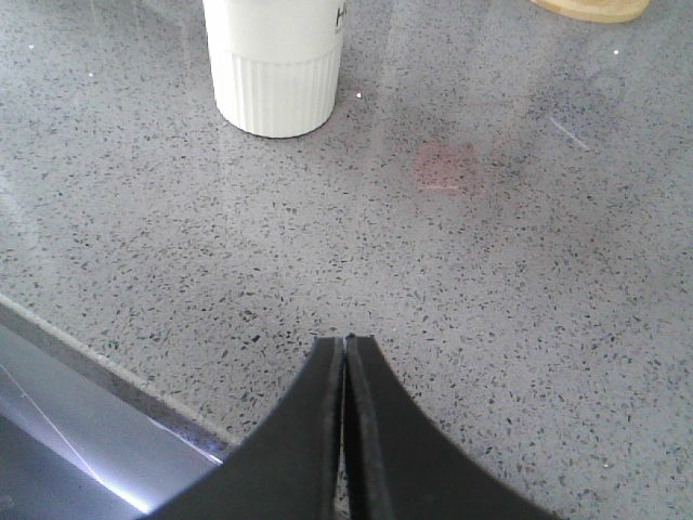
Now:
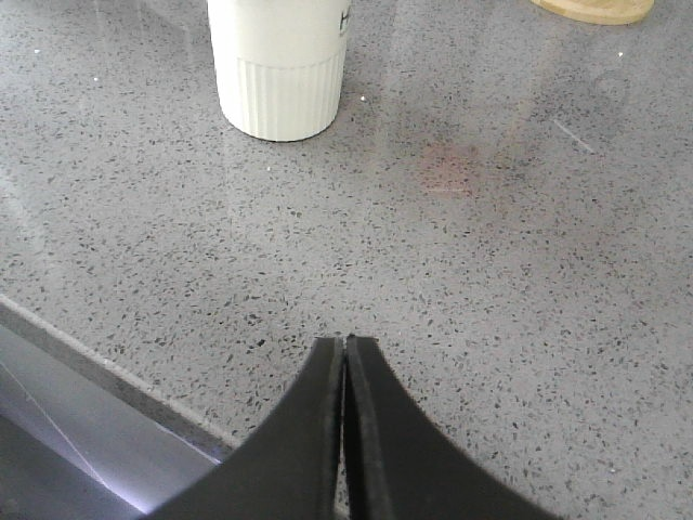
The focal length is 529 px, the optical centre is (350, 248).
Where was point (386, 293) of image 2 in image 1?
[380, 289]
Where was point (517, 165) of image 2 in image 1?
[512, 162]
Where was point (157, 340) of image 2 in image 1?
[151, 336]
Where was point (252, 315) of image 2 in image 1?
[247, 311]
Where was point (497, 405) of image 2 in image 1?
[491, 401]
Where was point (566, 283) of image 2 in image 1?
[561, 279]
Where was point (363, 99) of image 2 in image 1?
[359, 95]
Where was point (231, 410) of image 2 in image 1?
[225, 405]
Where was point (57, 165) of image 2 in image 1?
[52, 160]
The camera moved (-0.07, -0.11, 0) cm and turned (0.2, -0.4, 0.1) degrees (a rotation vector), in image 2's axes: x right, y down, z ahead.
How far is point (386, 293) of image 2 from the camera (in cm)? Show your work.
In image 1: (380, 289)
Lens distortion: small
Without the rotation = (380, 289) rotated by (-0.2, 0.4, -0.1) degrees = (384, 291)
Shift in x = 384 − 386 = -2 px, too small to triangulate
Estimated depth ≈ 24.2 cm
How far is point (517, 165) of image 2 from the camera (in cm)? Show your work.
In image 1: (512, 162)
Lens distortion: small
Without the rotation = (512, 162) rotated by (-0.2, 0.4, -0.1) degrees = (516, 163)
Shift in y = 163 − 165 = -2 px, too small to triangulate
Estimated depth ≈ 31.5 cm
